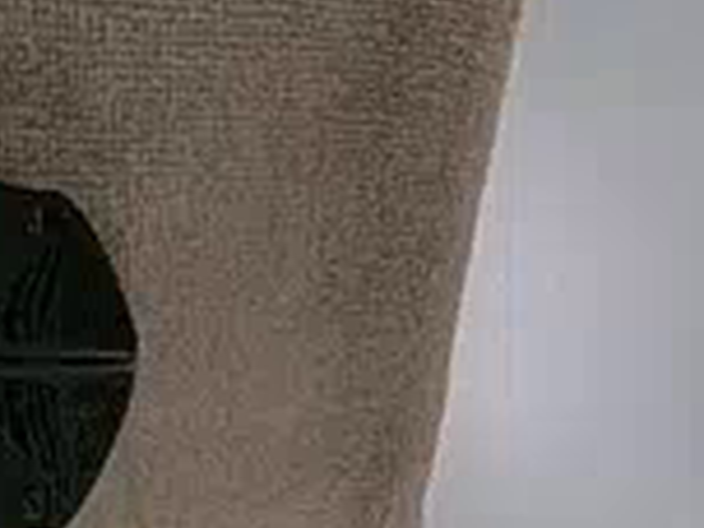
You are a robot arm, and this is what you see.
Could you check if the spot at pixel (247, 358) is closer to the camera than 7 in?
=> no
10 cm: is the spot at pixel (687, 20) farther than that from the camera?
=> yes
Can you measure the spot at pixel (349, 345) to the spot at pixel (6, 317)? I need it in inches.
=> It comes to 3.6 in.
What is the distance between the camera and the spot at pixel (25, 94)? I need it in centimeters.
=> About 18.3 cm.
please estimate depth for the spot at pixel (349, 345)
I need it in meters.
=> The depth is 0.239 m.
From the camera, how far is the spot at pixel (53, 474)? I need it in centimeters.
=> I'd estimate 17.7 cm.
